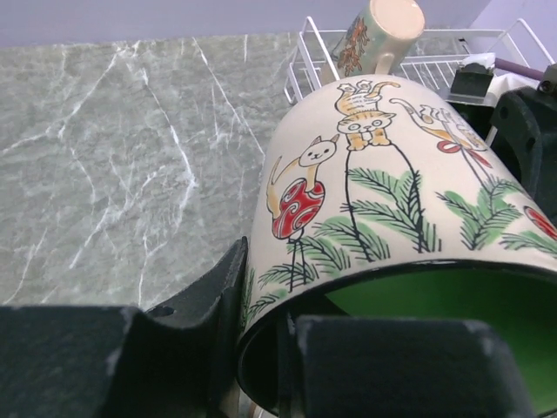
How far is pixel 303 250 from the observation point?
8.2 cm

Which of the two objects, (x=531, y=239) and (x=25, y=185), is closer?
(x=531, y=239)

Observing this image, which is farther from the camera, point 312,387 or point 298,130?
point 298,130

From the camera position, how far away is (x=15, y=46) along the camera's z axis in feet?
1.561

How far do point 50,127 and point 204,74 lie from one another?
229 mm

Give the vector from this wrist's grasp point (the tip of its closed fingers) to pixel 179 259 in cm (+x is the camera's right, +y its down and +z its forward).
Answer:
(-11.4, 4.2, 26.8)

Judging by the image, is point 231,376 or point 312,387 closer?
point 312,387

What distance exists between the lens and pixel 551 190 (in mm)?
142

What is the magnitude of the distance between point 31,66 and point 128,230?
0.921 ft

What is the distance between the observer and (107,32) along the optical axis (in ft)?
1.657

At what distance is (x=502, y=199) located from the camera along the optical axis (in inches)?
3.14

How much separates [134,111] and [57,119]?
0.098 m

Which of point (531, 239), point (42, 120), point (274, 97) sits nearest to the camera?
point (531, 239)

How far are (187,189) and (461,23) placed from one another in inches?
28.67

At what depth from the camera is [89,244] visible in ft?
1.312

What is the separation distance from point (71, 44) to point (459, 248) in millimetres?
606

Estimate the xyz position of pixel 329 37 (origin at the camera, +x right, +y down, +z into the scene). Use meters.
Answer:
(0.069, -0.231, 0.451)

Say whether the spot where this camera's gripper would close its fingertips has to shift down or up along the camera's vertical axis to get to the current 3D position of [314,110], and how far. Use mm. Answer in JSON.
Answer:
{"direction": "up", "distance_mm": 58}

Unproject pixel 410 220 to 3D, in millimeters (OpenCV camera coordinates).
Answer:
(29, 2, 74)

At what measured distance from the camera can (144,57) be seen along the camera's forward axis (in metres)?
0.520

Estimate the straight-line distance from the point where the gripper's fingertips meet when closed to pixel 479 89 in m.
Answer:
0.195

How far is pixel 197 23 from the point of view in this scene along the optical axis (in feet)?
1.785

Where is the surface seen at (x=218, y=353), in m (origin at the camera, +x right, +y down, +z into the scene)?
(-0.013, 0.030, 0.073)

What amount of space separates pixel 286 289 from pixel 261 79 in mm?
534

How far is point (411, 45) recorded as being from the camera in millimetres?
406

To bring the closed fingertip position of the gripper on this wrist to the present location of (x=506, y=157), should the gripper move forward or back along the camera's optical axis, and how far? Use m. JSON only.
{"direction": "forward", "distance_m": 0.058}

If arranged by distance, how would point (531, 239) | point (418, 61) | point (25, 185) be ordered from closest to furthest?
1. point (531, 239)
2. point (25, 185)
3. point (418, 61)
